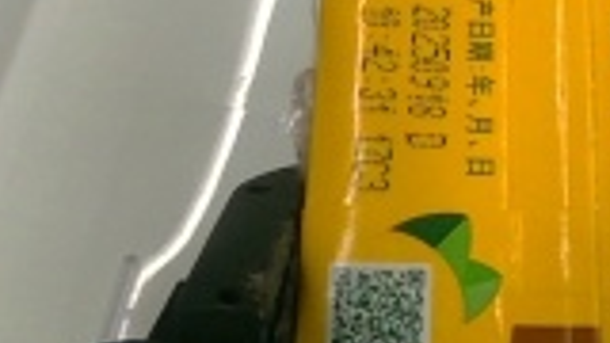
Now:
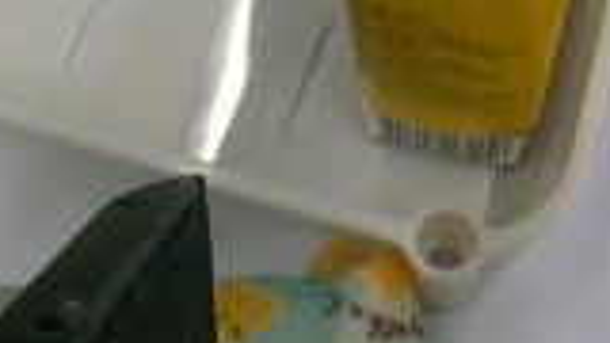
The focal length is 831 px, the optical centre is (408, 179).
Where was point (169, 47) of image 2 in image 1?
out of view
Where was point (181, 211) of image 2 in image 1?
on the gripper
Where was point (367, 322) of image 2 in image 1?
out of view
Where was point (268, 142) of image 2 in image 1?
out of view
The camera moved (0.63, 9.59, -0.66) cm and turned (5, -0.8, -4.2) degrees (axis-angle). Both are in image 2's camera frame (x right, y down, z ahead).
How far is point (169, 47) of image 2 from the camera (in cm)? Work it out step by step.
Match in image 1: out of view, so can't triangulate
Depth ≈ 22.4 cm
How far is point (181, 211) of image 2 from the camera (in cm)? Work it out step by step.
Match in image 1: it moves with the camera, so can't triangulate
Depth ≈ 8.9 cm
